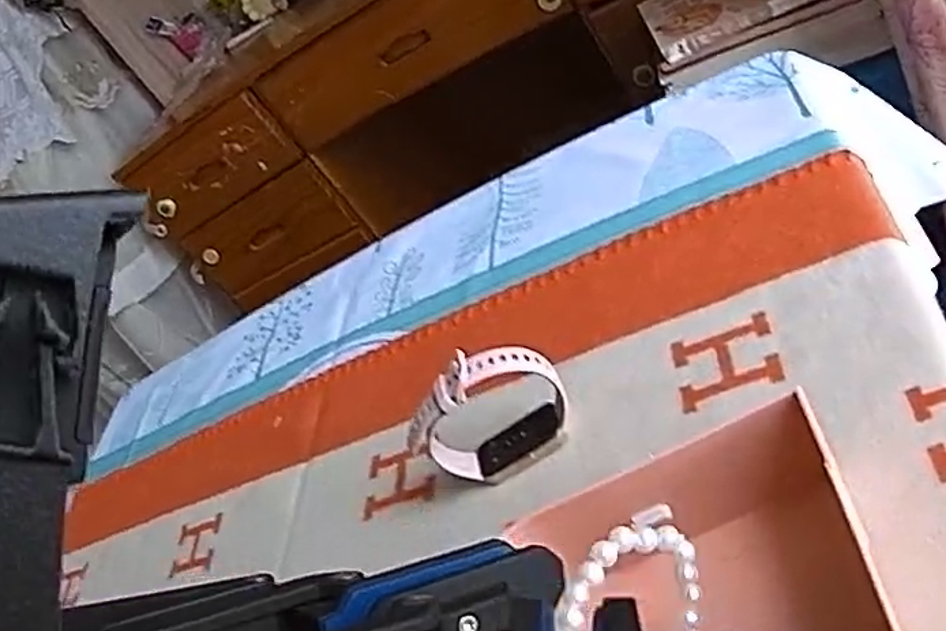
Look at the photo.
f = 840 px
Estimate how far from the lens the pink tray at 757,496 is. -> Approx. 28.9 cm
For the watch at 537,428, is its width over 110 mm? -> No
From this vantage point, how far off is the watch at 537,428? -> Approx. 37.7 cm
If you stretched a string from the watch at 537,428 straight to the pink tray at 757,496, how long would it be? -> Approx. 12.2 cm
